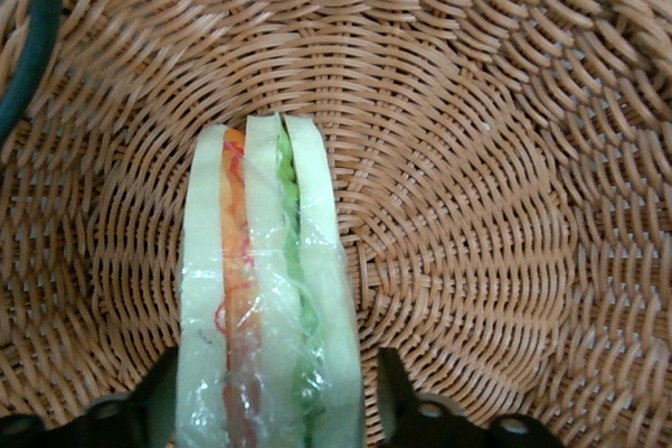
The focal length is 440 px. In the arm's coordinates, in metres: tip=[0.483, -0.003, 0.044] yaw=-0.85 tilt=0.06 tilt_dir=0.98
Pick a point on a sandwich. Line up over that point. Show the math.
Sandwich: pixel (261, 320)
Spot straight below the gripper: (285, 363)
Gap right in the image ≈ -0.003 m
Gap up in the image ≈ 0.032 m
Image right, in the arm's axes = (cos(yaw), sin(yaw)) = (cos(-0.85), sin(-0.85)) = (0.660, -0.751)
Image up, in the arm's axes = (-sin(yaw), cos(yaw)) = (0.751, 0.660)
Move = gap right · image right + gap up · image up = -0.003 · (0.660, -0.751) + 0.032 · (0.751, 0.660) = (0.022, 0.023) m
Goal = tip + move = (0.483, -0.003) + (0.022, 0.023) = (0.505, 0.020) m
Length of the move = √(0.022² + 0.023²) = 0.032 m
Already lined up (within 0.02 m)? 0.032 ≥ 0.02, so no
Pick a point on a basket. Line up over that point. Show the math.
Basket: pixel (494, 230)
Spot straight below the gripper: (285, 363)
Gap right in the image ≈ 0.088 m
Gap up in the image ≈ 0.047 m
Image right, in the arm's axes = (cos(yaw), sin(yaw)) = (cos(-0.85), sin(-0.85)) = (0.660, -0.751)
Image up, in the arm's axes = (-sin(yaw), cos(yaw)) = (0.751, 0.660)
Move = gap right · image right + gap up · image up = 0.088 · (0.660, -0.751) + 0.047 · (0.751, 0.660) = (0.093, -0.035) m
Goal = tip + move = (0.483, -0.003) + (0.093, -0.035) = (0.576, -0.038) m
Length of the move = √(0.093² + (-0.035)²) = 0.099 m
Already lined up (within 0.02 m)? 0.099 ≥ 0.02, so no
